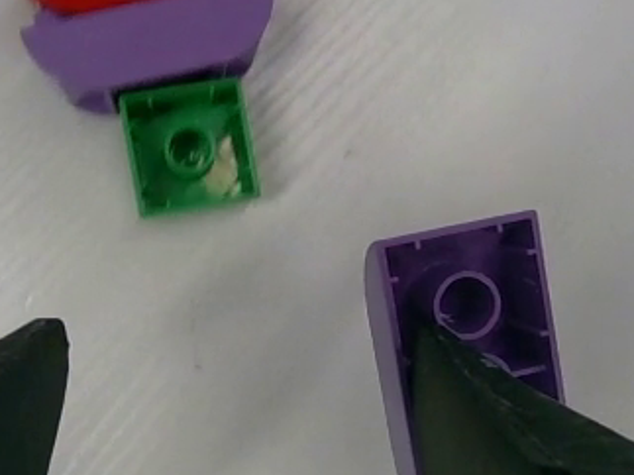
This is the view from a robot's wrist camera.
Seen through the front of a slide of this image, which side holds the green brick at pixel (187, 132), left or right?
Left

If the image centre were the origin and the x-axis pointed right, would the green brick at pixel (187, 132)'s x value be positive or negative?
Negative

